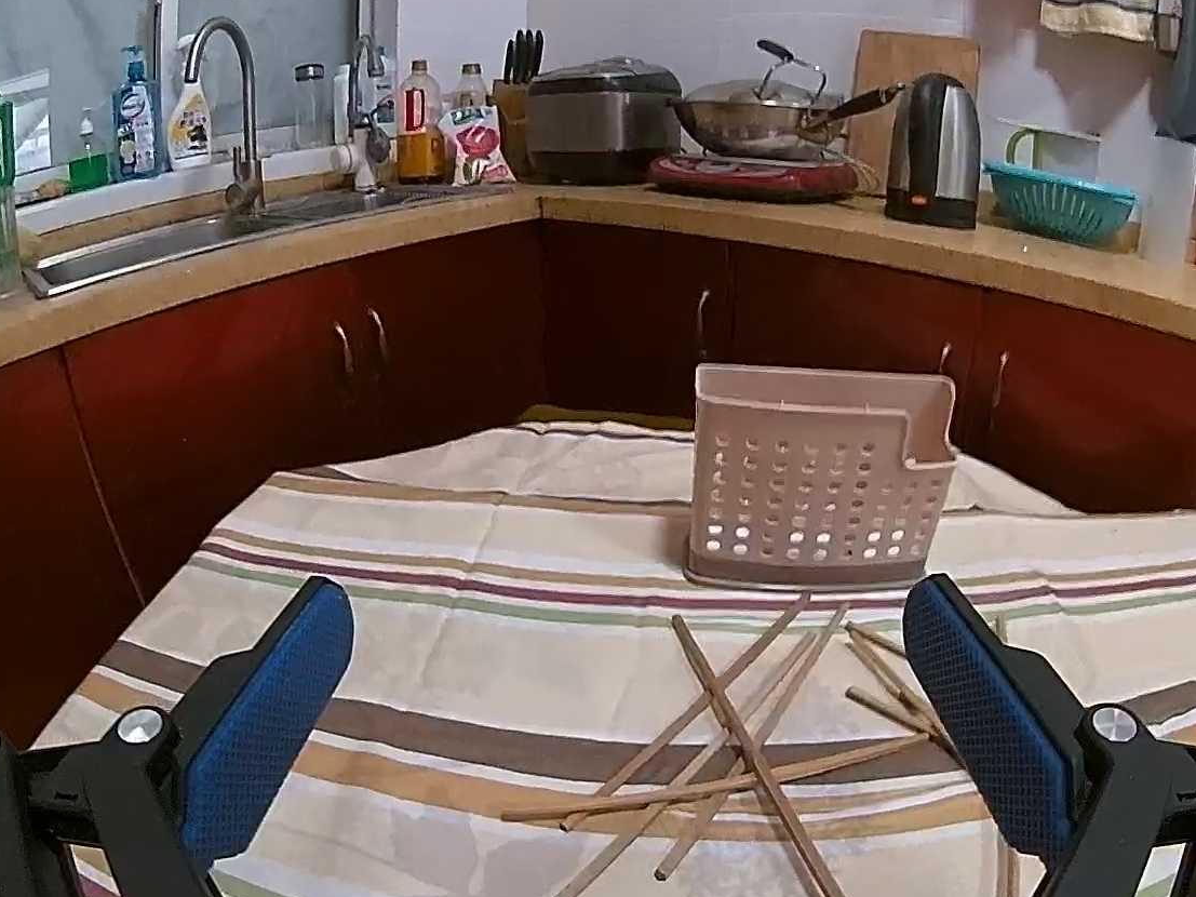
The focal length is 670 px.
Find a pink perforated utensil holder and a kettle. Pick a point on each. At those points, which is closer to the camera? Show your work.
Pink perforated utensil holder: pixel (823, 477), depth ~ 41.2 cm
Kettle: pixel (938, 135), depth ~ 80.9 cm
Depths: 41.2 < 80.9
Closer: pink perforated utensil holder
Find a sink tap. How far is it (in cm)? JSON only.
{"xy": [247, 170], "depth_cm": 101.9}
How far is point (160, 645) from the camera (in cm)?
35.7
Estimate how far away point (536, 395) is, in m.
1.193
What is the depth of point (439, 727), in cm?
33.3
